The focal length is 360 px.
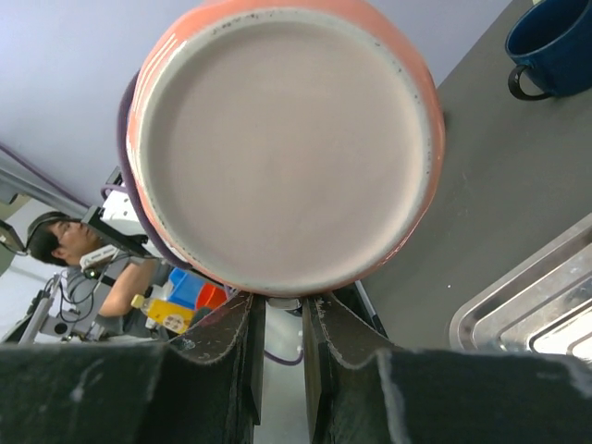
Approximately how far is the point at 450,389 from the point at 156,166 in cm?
9.2

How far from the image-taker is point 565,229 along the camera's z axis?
358 millimetres

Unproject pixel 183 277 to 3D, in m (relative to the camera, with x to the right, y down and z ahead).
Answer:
(-0.323, 0.152, 1.041)

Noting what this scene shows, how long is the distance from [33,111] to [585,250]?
84.8 centimetres

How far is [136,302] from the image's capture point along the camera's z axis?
0.87 metres

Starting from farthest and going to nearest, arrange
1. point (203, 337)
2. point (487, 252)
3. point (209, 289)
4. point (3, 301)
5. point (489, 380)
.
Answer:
point (3, 301), point (209, 289), point (487, 252), point (203, 337), point (489, 380)

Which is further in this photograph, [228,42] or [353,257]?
[353,257]

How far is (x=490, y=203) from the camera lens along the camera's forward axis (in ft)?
1.47

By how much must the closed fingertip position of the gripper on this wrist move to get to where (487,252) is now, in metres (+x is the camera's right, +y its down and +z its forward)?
(0.226, 0.012, 0.268)

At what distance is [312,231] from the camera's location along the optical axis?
0.365 feet

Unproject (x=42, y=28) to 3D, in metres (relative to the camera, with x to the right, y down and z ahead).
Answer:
(-0.419, -0.325, 0.592)

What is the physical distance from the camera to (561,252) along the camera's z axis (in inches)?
13.68

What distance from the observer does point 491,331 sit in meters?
0.37

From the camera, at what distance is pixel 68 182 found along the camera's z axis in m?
0.73

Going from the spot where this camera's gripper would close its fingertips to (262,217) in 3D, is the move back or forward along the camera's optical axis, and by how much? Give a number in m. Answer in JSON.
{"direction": "back", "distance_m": 0.040}

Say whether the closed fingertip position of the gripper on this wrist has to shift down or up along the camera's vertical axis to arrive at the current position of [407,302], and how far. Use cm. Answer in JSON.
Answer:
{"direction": "down", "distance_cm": 8.2}

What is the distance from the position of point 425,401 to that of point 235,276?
0.09 meters

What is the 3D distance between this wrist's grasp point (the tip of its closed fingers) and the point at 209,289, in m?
0.89

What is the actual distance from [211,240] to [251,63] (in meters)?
0.05

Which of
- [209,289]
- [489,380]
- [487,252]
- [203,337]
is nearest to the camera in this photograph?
[489,380]

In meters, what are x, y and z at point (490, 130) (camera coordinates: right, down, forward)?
(0.276, -0.133, 0.509)

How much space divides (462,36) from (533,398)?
795 mm

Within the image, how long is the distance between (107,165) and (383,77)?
2.451 feet

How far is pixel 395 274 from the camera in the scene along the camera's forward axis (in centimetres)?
52.5

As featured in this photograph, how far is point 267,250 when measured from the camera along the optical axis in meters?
0.11

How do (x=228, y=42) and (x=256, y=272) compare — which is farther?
(x=256, y=272)

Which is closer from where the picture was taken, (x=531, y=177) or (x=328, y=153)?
(x=328, y=153)
